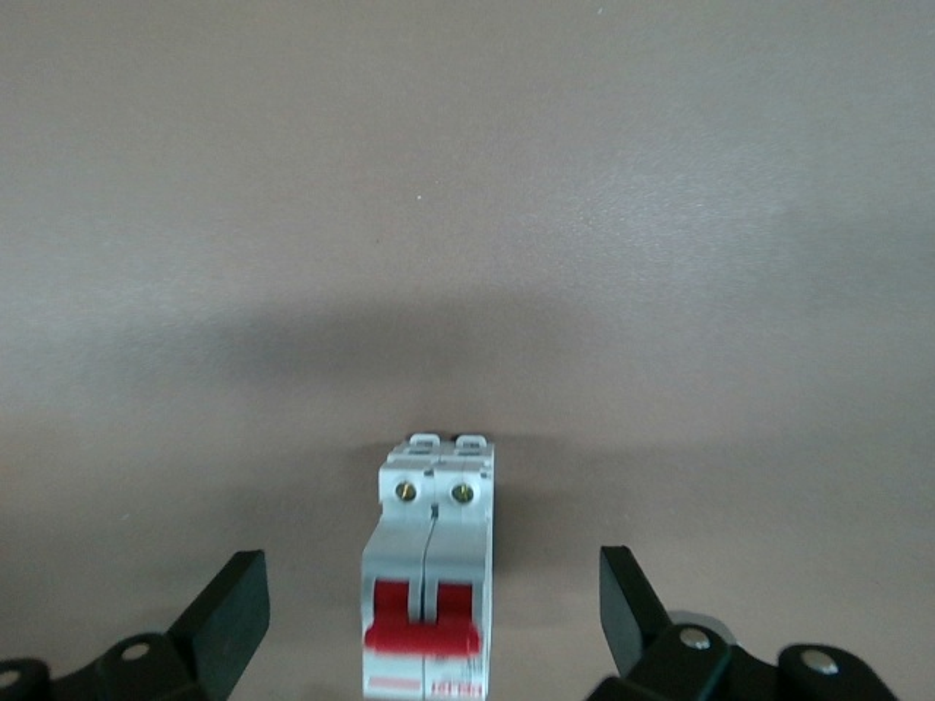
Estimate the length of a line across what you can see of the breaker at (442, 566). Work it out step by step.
Actual span: about 3.6 cm
Opposite edges: (363, 565), (492, 568)
Span in pixels = sqrt((492 - 363)^2 + (568 - 565)^2) = 129 px
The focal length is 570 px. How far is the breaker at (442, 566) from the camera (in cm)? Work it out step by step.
Distance from the camera = focal length * actual span / span in pixels = 570 * 3.6 / 129 = 15.9 cm
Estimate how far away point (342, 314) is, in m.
0.211
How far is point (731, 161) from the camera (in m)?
0.196
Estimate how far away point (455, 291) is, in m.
0.208
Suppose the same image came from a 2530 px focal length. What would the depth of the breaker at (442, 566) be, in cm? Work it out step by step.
Distance from the camera = focal length * actual span / span in pixels = 2530 * 3.6 / 129 = 70.6 cm
